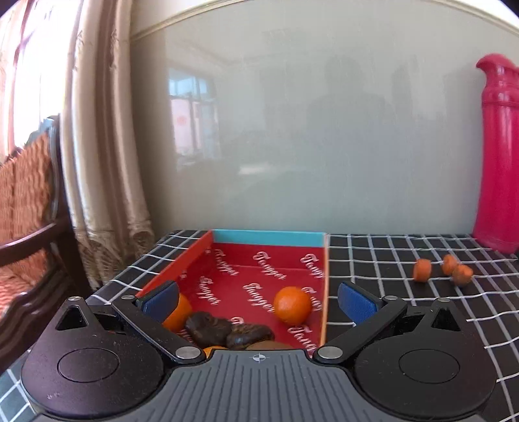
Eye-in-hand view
### Would the orange near (292, 305) go between two walls 2 inches apart? Yes or no?
Yes.

### For this photo, is the red box near (227, 240) or the orange near (292, 305) closer to the camera? Answer in a sentence.
The nearer one is the orange.

### Say how far the red box near (227, 240) is from the orange near (292, 305). (Unit: inches) Tell me briefly.
About 6.4 inches, straight-line.

